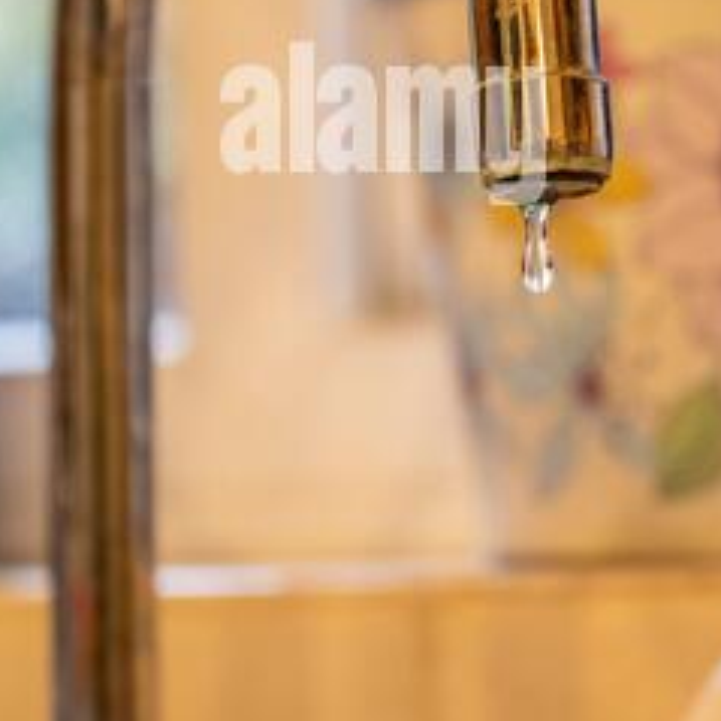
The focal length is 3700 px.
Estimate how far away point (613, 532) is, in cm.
92.3
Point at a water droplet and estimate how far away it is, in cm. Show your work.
Position in the image: (538, 251)
Edge pixels: (535, 206), (538, 294)
Span in pixels = √((538 - 535)² + (294 - 206)²) = 88 px
Actual span ≈ 1.5 cm
Distance = focal length × actual span / span in pixels = 3700 × 1.5 / 88 = 63.1 cm
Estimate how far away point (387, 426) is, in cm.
109.2
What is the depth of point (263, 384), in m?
1.102
